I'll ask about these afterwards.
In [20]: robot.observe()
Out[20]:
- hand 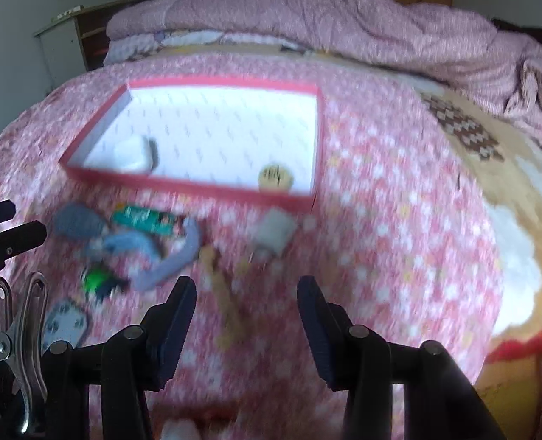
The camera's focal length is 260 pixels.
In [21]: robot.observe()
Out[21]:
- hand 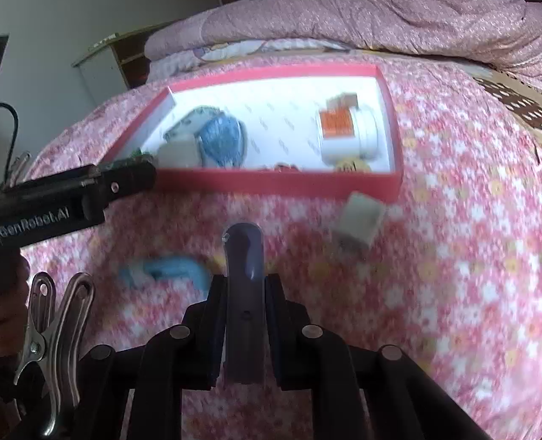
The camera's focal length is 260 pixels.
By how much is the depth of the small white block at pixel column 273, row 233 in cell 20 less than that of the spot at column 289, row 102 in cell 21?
7.4cm
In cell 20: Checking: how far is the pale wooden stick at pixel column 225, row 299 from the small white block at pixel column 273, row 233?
6.2cm
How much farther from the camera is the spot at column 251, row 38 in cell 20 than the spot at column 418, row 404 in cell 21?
60.7cm
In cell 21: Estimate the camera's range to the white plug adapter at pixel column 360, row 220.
14.5cm
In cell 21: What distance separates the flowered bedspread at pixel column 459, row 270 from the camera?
13.3cm
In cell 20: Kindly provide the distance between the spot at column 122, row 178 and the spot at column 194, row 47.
68.1cm
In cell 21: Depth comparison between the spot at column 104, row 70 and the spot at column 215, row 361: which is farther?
The spot at column 104, row 70
